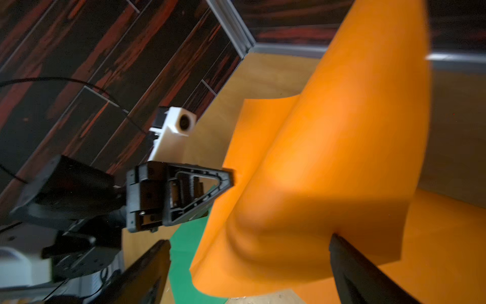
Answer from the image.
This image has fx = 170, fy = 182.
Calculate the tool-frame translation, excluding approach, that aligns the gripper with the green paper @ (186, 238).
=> Left by 0.140 m, then down by 0.255 m.
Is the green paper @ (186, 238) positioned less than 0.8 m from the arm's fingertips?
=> Yes.
